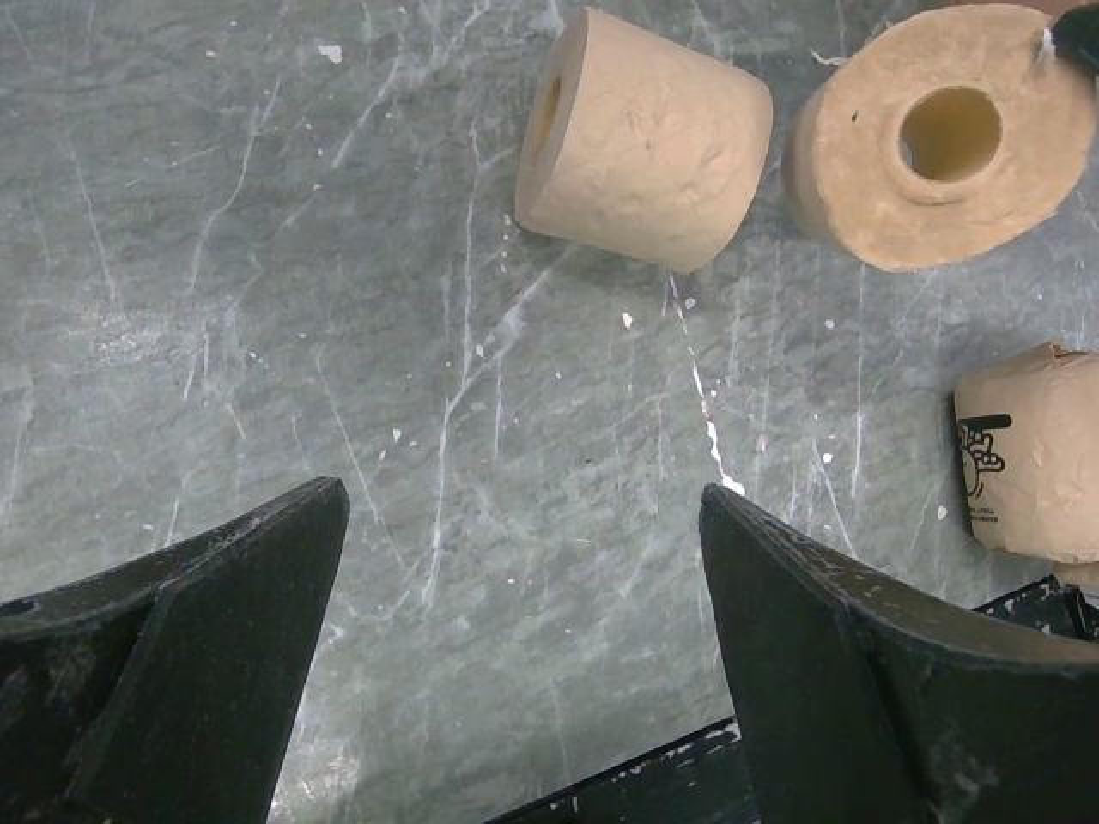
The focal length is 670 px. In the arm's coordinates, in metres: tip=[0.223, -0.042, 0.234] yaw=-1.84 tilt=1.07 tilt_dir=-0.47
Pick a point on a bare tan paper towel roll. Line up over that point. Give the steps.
Bare tan paper towel roll: at (646, 138)
Spot straight below the gripper: (412, 517)
Error right in the image ≈ 0.093 m
Error up in the image ≈ 0.183 m
Image right, in the arm's axes = (cos(yaw), sin(yaw)) = (cos(-1.84), sin(-1.84)) = (-0.266, -0.964)
Image up, in the arm's axes = (-sin(yaw), cos(yaw)) = (0.964, -0.266)
Move = error right × image right + error up × image up = 0.093 × (-0.266, -0.964) + 0.183 × (0.964, -0.266) = (0.152, -0.138) m
Goal = tip + move = (0.223, -0.042) + (0.152, -0.138) = (0.375, -0.180) m
Length of the move = √(0.152² + (-0.138)²) = 0.205 m
Lined up to begin with (within 0.02 m)? 0.205 ≥ 0.02, so no
